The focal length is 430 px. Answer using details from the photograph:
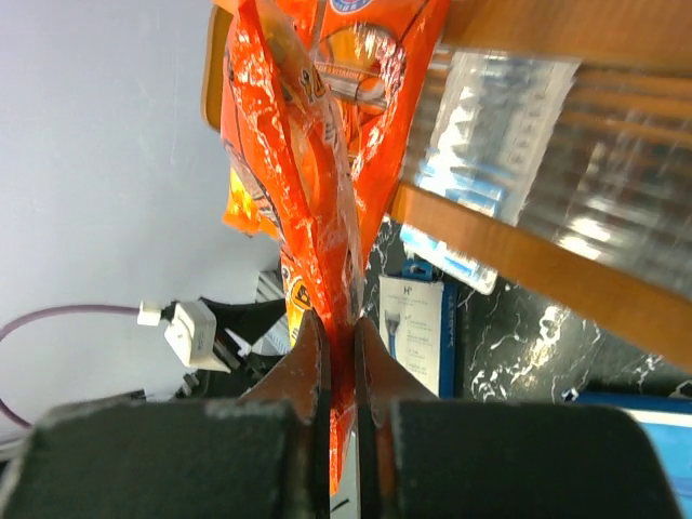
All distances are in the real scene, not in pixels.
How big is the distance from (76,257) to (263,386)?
2.501ft

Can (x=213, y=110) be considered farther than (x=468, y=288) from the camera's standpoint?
No

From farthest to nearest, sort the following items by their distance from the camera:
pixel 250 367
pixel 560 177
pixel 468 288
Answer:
pixel 468 288
pixel 250 367
pixel 560 177

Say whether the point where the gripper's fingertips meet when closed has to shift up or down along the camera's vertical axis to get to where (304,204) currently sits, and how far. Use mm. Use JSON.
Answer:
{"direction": "up", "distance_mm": 34}

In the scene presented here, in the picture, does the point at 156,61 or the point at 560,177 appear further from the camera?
the point at 156,61

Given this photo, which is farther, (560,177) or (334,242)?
(560,177)

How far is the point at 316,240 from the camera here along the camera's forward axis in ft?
0.347

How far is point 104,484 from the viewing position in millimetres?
30

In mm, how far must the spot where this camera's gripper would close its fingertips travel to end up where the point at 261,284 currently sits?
820

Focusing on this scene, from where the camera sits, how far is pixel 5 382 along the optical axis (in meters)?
0.726

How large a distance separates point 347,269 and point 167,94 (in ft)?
2.255

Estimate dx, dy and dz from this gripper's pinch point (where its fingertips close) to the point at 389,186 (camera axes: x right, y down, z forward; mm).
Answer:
(22, -59, 65)

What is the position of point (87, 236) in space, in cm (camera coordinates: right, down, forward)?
(-43.7, -4.6, 69.7)

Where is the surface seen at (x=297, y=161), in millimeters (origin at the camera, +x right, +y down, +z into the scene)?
(-12, -24, 99)

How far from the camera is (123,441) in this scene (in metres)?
0.032

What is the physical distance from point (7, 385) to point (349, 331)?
0.878 metres

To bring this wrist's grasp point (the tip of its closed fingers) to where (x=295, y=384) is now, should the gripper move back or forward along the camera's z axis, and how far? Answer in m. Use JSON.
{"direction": "back", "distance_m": 0.067}

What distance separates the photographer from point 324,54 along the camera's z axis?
7.78 inches

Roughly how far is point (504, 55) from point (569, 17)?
0.091 ft

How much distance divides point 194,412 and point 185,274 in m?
0.863

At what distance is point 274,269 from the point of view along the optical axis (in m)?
0.935

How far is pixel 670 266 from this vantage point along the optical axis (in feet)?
0.447

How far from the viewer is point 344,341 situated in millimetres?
115

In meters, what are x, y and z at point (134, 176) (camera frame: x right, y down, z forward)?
(-0.360, -0.146, 0.701)

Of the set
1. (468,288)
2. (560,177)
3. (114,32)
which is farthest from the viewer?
(114,32)

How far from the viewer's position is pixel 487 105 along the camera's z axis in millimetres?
188

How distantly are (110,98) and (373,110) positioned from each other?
0.599 meters
